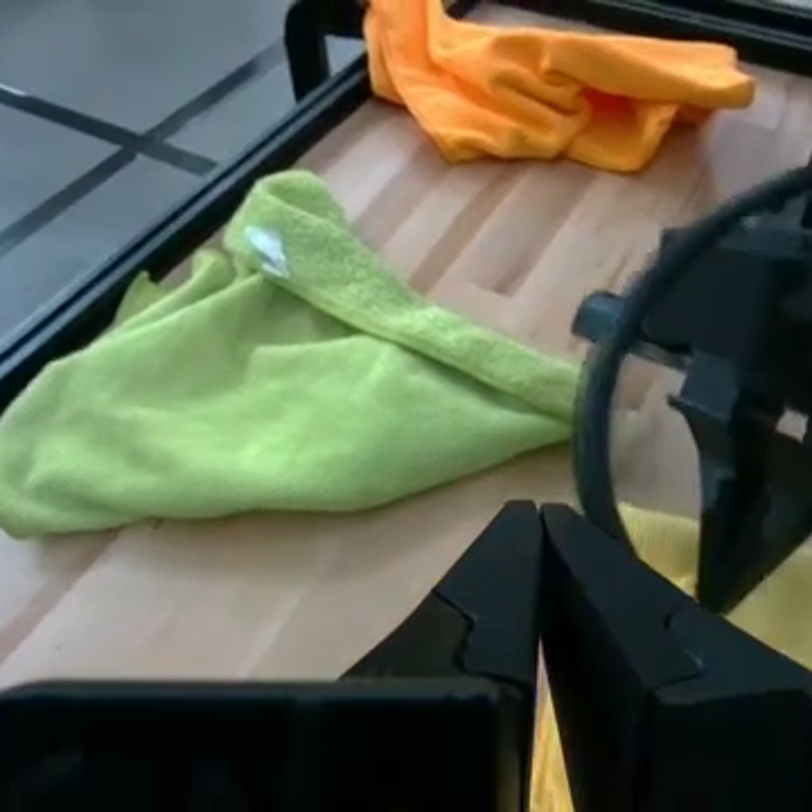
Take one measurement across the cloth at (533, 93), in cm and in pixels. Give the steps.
Physical size: about 22.7 cm
Opposite edges: (371, 68), (694, 119)
Apparent size = sqrt((694 - 371)^2 + (119 - 68)^2) = 327 px
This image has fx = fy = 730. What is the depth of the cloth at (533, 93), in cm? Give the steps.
Distance from the camera = focal length * physical size / apparent size = 730 * 22.7 / 327 = 50.7 cm
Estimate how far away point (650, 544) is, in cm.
30.1
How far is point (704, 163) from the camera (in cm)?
48.2
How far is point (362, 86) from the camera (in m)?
0.520
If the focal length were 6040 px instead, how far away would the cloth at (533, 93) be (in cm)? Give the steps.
Distance from the camera = focal length * physical size / apparent size = 6040 * 22.7 / 327 = 419.3 cm
